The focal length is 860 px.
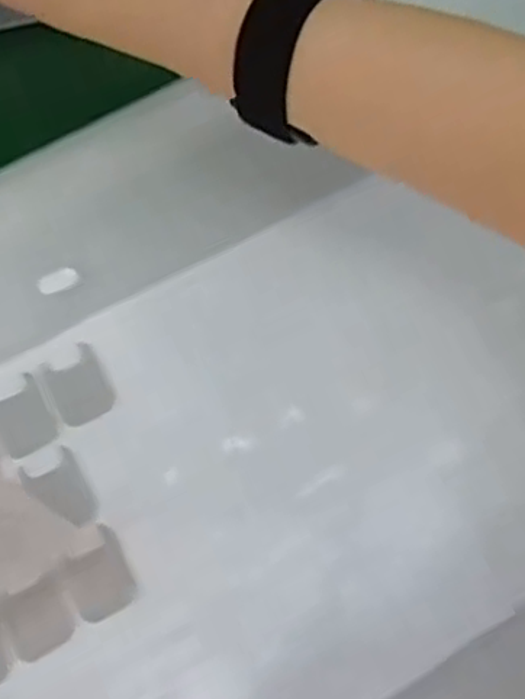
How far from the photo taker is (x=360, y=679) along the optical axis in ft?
1.121

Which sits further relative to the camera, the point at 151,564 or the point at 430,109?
the point at 151,564

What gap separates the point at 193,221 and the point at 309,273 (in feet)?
0.201

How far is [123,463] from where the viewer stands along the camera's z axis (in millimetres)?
366

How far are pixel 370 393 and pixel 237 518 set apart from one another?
0.078 metres

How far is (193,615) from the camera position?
0.349m

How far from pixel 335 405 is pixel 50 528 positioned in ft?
0.416

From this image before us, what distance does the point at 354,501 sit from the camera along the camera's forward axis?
36.6cm

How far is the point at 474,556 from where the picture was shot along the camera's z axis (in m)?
0.356

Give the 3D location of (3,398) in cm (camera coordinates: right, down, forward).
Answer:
(-11.0, 2.0, 37.7)

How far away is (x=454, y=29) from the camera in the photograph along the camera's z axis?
27.7 cm

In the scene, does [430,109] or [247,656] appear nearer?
[430,109]

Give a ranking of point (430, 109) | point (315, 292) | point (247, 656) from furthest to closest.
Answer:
point (315, 292), point (247, 656), point (430, 109)

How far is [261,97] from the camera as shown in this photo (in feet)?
0.993

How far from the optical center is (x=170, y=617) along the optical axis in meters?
0.350

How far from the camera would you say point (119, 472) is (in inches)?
14.37

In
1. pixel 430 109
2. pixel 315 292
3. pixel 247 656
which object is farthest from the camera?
pixel 315 292

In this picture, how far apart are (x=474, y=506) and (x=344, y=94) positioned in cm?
17.7

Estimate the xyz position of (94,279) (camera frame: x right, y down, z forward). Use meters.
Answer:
(-0.076, -0.032, 0.397)

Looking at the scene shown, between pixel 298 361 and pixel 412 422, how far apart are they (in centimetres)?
5.6

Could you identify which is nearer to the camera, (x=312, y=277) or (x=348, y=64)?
(x=348, y=64)

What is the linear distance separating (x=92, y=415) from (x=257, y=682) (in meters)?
0.126

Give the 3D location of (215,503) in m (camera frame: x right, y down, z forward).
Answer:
(-0.019, 0.063, 0.362)
